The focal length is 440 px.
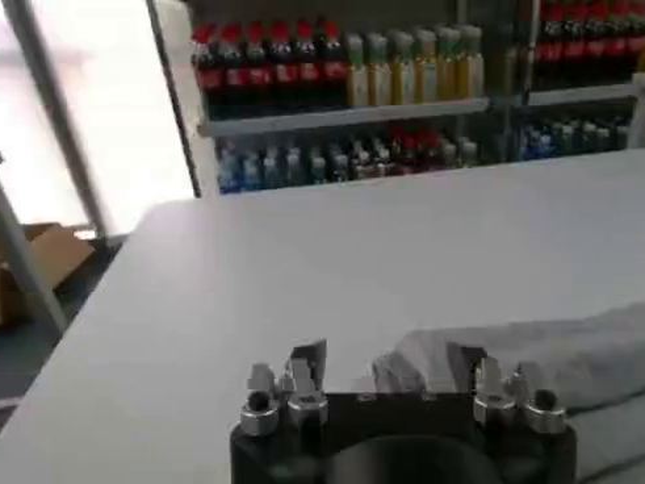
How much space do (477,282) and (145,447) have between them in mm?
286

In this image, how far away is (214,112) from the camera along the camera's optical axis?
1.301 metres

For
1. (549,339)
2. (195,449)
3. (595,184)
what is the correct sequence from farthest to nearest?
(595,184) > (549,339) > (195,449)

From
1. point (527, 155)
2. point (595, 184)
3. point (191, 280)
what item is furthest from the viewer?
point (527, 155)

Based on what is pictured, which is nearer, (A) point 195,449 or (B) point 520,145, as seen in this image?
(A) point 195,449

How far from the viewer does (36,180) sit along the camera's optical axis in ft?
6.489

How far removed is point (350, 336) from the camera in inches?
13.30

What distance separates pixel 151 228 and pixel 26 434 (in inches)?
11.48

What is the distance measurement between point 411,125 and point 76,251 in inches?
57.29

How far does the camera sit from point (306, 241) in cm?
48.2

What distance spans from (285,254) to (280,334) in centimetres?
12.7

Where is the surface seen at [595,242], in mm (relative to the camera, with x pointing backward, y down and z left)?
(-418, 1, -280)

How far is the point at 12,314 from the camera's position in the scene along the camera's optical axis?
1.706m

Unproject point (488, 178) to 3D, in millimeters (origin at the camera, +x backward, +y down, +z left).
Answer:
(-587, -89, -232)

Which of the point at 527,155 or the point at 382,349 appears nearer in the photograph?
the point at 382,349

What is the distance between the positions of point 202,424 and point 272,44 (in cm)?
116.3

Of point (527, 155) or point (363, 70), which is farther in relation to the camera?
point (527, 155)

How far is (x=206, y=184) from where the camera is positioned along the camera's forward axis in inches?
59.85

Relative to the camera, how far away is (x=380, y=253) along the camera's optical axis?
0.443 metres

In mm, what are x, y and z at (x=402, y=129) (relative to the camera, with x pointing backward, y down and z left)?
(-1477, -386, -278)

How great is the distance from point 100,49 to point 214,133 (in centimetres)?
82.6

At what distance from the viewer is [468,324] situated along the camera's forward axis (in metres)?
0.334

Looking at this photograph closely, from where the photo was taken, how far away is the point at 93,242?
2078 millimetres
